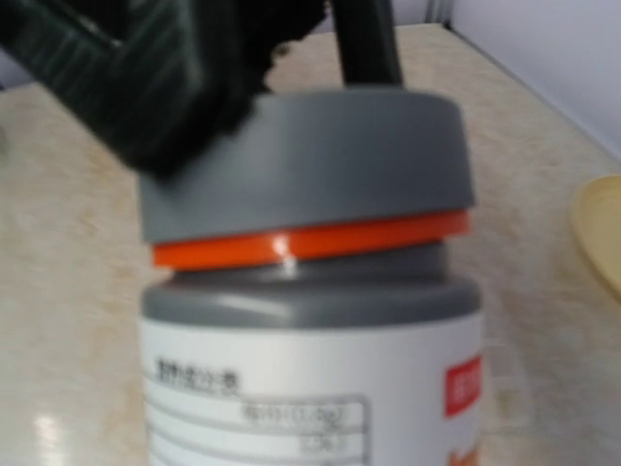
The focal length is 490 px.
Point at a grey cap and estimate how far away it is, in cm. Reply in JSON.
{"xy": [361, 154], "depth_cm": 5.2}
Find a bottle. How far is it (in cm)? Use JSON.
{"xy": [311, 330], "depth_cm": 5.1}
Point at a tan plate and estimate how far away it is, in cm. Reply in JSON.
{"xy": [596, 209], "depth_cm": 45.9}
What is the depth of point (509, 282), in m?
0.404
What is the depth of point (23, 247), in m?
0.414
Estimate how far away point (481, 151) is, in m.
0.534
